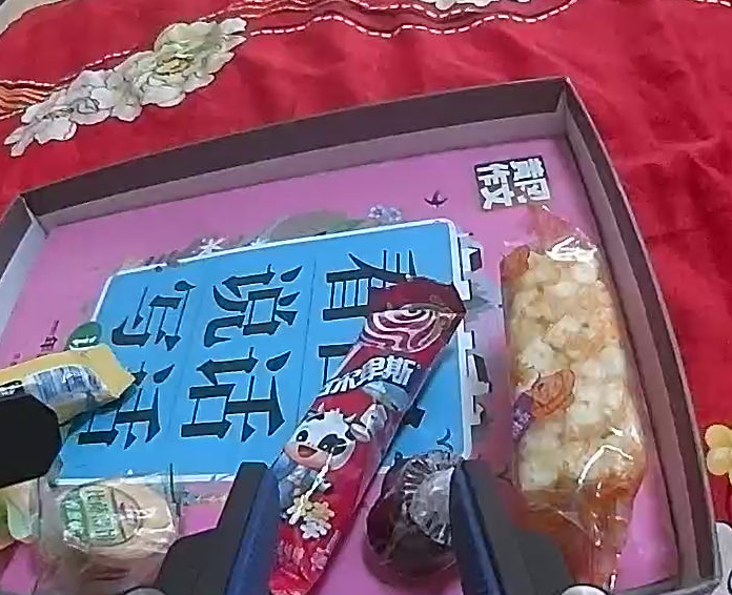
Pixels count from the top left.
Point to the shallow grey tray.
(621, 222)
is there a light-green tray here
no
